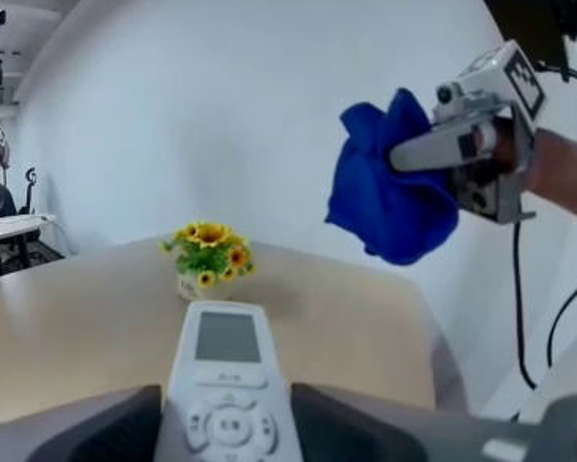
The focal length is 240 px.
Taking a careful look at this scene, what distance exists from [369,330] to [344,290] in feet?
0.584

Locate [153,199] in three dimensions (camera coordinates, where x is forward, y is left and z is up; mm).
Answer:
(1218, 754, 207)

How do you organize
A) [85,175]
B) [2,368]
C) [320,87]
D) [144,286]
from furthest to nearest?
[85,175], [320,87], [144,286], [2,368]

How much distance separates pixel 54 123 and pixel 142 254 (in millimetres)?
2427

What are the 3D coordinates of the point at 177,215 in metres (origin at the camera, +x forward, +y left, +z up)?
(1.166, 0.576, 0.099)

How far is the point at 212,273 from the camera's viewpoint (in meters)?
0.393

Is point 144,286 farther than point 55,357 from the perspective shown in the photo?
Yes

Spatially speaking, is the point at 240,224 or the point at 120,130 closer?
the point at 240,224

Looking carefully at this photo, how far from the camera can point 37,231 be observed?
1825 mm

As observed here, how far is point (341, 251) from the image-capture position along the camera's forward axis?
89.6 cm

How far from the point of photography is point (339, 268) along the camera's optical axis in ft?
2.625

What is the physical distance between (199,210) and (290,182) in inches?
18.78

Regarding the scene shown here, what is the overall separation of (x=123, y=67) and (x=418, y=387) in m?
1.958

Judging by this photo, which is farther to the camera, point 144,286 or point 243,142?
point 243,142

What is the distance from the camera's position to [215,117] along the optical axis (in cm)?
100.3

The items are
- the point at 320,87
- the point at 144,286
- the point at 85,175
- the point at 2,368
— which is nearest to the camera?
the point at 2,368

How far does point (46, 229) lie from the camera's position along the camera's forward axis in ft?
7.011

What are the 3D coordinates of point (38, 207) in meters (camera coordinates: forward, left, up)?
(2.123, 3.333, 0.506)

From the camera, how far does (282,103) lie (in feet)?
2.931

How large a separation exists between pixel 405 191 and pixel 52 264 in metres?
0.868

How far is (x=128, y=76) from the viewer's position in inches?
45.52

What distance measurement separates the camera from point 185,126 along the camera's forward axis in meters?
1.067

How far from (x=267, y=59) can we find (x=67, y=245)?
2.665 meters
